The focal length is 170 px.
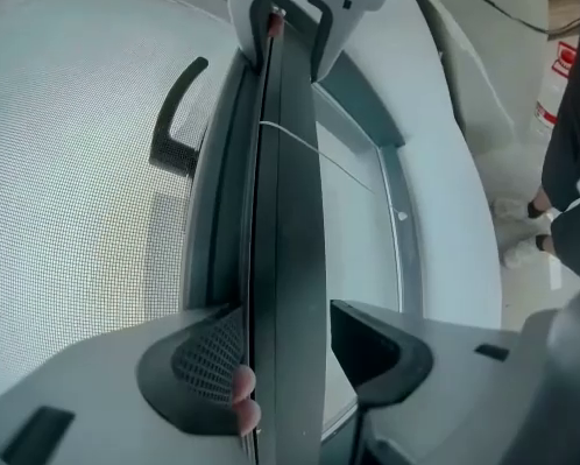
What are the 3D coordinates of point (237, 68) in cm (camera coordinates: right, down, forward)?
(-4.7, -14.7, 11.6)

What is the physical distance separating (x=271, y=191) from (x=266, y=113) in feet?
0.22

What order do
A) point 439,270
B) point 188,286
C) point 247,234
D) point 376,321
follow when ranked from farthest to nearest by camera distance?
point 439,270, point 247,234, point 188,286, point 376,321

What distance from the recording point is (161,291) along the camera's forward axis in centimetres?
13.7

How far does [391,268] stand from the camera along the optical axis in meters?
0.58

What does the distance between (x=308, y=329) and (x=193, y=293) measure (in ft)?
0.30

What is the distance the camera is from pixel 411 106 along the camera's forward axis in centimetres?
48.4

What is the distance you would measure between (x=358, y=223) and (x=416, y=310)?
0.40 meters

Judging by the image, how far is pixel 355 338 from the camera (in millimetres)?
72

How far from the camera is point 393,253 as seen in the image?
0.61 meters

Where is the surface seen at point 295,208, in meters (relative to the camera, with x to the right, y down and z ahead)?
(0.004, -0.019, 0.137)

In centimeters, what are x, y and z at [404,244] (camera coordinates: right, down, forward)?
(43.5, 4.9, 60.3)

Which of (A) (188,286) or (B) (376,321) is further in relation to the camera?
(A) (188,286)

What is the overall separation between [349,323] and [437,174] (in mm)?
792

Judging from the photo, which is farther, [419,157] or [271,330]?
[419,157]

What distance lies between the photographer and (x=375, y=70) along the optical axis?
0.37 meters

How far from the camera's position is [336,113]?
1.717ft

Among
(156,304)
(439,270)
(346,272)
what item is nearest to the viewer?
(156,304)

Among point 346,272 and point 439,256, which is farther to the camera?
point 439,256

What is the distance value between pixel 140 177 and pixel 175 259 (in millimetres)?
85

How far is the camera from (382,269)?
0.54 meters

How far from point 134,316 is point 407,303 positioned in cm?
72.5

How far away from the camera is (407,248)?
593mm
